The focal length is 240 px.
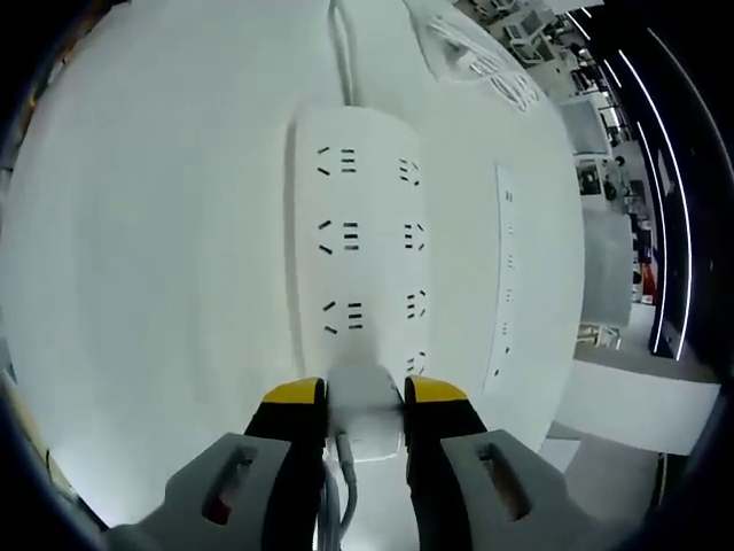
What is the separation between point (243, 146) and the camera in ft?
0.43

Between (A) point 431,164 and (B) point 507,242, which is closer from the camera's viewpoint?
(A) point 431,164

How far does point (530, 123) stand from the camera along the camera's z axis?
0.33 metres

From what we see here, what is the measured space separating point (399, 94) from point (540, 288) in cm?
36.2

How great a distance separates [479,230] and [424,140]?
111mm

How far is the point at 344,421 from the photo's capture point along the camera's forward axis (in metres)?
0.09

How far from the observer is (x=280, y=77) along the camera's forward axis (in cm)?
13.4

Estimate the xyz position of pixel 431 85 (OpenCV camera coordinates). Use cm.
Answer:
(7.4, -21.4, 20.6)

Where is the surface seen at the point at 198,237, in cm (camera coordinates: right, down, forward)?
(-10.2, -2.3, 12.2)

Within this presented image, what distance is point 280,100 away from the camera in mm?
137

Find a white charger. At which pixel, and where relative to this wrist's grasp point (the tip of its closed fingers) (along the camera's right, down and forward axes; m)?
(367, 427), offset (-0.011, 0.014, -0.033)

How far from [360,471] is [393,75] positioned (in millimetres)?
403

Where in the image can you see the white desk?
(149, 251)

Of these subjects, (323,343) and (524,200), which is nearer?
(323,343)

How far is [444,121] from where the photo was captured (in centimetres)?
21.4

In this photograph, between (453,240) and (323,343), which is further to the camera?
(453,240)

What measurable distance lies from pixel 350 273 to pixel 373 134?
0.303ft

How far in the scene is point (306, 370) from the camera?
148mm

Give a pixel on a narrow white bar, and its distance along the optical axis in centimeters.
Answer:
(505,276), 27.0 centimeters

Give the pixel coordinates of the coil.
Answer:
[473, 48]

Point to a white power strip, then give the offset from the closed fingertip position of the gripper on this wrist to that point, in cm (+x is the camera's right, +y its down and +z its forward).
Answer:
(356, 241), offset (-1.7, -7.4, 1.2)

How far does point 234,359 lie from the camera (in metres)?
0.14
